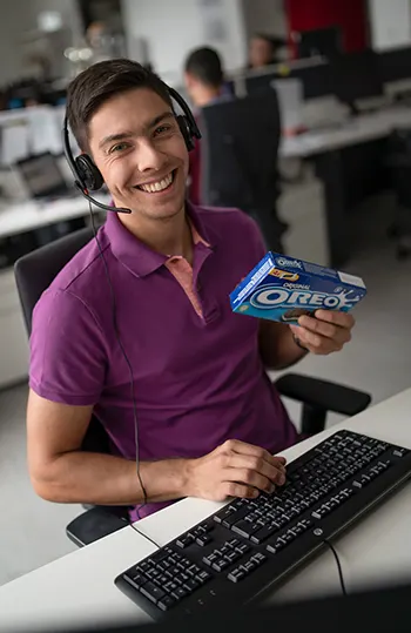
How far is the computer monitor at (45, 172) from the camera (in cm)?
335.2
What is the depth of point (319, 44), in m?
4.754
